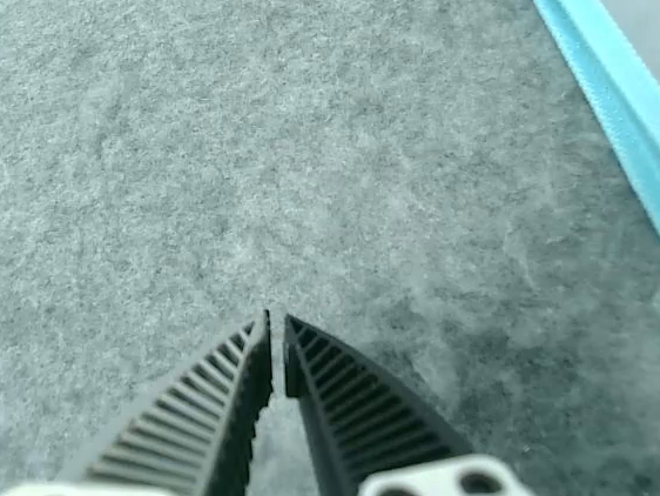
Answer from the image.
camera-to-surface at 311,196 distance:
20 centimeters.
the surface at 146,107 rearward offset from the surface at 630,467:
10 centimeters.
farthest of the surface at 327,400 and the surface at 271,9:
The surface at 271,9.
distance the surface at 177,19 to the surface at 493,330:
21 centimeters.
the surface at 493,330 distance from viewpoint:
16 centimeters.
the surface at 177,19 distance to camera:
26 centimeters.
direct distance the surface at 271,9–the surface at 146,107:
7 centimeters.
